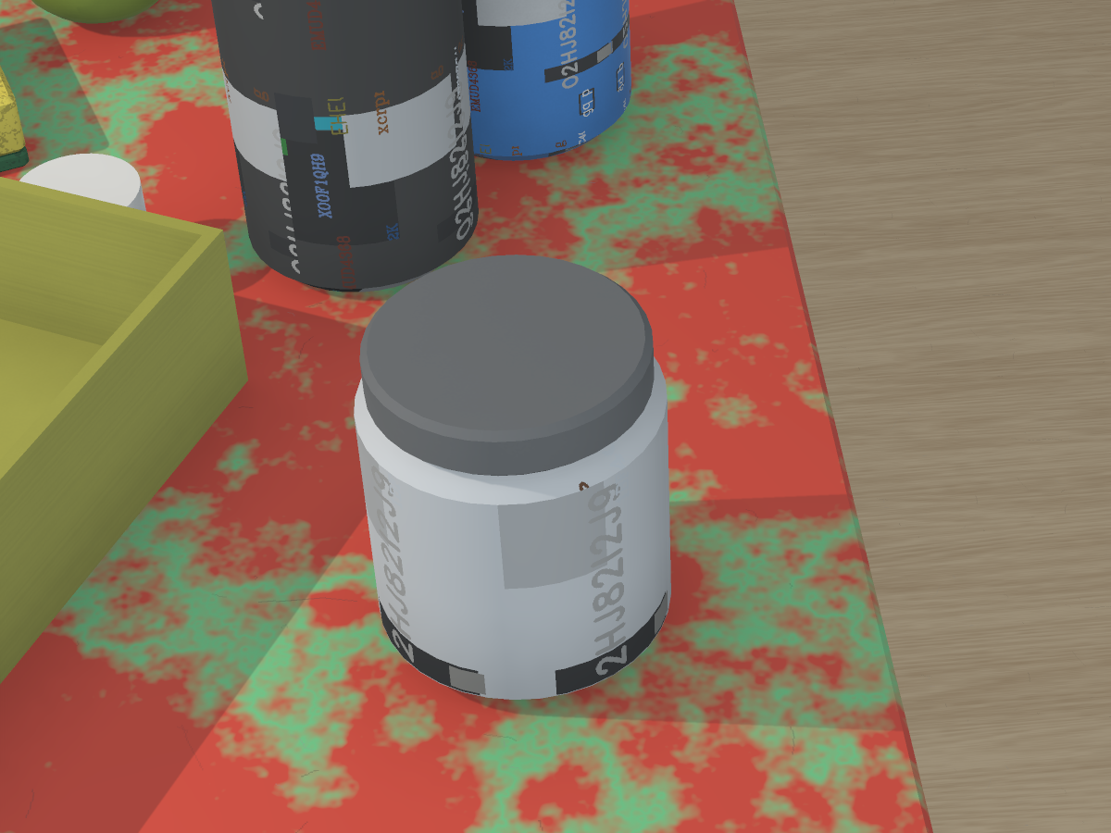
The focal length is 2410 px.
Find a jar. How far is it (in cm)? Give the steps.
Location: (516, 476)
Edge pixels: (506, 256), (517, 699)
Size in pixels = sqrt((517 - 506)**2 + (699 - 256)**2) = 443 px
Actual size ~ 11.9 cm
Distance = focal length * actual size / size in pixels = 2410 * 11.9 / 443 = 64.7 cm
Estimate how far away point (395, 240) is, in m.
0.778
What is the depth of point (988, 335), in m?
1.862
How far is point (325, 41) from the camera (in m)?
0.726
